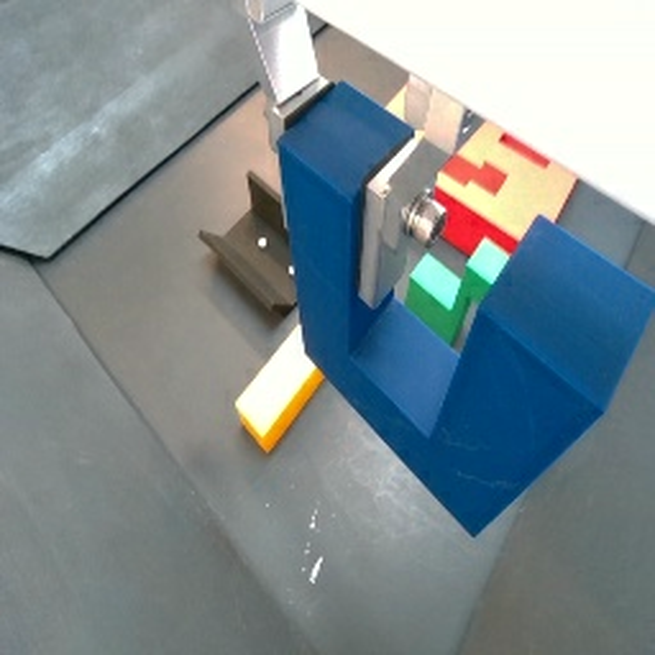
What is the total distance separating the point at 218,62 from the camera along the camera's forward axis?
0.596m

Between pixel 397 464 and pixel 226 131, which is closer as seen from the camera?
pixel 397 464

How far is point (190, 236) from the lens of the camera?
1.658ft

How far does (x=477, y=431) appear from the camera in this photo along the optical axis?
125mm

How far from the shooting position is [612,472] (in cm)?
32.3

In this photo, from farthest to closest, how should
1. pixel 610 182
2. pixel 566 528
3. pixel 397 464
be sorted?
pixel 397 464 → pixel 566 528 → pixel 610 182

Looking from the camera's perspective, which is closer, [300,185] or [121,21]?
[300,185]

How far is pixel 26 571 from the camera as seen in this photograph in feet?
0.829

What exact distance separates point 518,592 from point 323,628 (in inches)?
6.18

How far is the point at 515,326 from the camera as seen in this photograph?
0.096 metres

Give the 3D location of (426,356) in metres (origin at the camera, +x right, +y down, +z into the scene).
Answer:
(0.045, 0.009, 0.168)

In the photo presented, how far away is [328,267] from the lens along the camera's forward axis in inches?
5.53

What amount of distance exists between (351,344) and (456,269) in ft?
1.136

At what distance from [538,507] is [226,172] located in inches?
18.56

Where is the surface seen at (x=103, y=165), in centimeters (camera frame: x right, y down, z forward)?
(-28.5, -16.0, 52.1)

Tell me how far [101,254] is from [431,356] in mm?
467

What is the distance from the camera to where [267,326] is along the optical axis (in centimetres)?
44.9

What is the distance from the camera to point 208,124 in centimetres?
59.1

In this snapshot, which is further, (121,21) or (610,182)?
(121,21)

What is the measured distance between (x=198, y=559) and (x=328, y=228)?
27.4 centimetres

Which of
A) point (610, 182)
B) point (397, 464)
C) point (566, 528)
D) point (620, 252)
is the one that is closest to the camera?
point (610, 182)

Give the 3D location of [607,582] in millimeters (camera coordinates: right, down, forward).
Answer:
(202, 134, 278)

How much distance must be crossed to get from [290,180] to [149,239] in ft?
1.413
